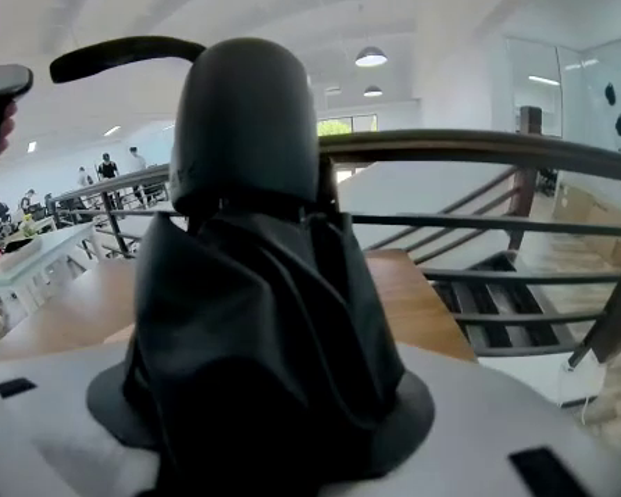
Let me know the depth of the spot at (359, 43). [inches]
138.4 in
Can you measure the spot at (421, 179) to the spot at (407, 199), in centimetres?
20.0 cm
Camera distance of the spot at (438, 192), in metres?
1.674 m
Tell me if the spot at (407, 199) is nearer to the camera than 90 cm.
No
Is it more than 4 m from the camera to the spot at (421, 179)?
No
